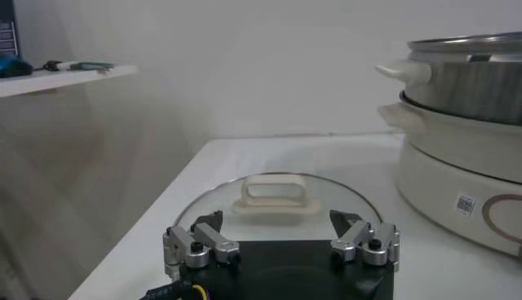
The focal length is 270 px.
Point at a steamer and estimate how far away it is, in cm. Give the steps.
Location: (457, 174)
Edges: (449, 38), (449, 230)
Size in pixels = 230 - 38 = 192 px
Real size ~ 21.4 cm
Depth = focal length * real size / size in pixels = 270 * 21.4 / 192 = 30.1 cm
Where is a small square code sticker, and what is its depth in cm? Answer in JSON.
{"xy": [465, 204], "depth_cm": 28.9}
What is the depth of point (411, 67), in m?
0.312
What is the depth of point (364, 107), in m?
0.651
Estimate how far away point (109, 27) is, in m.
0.648
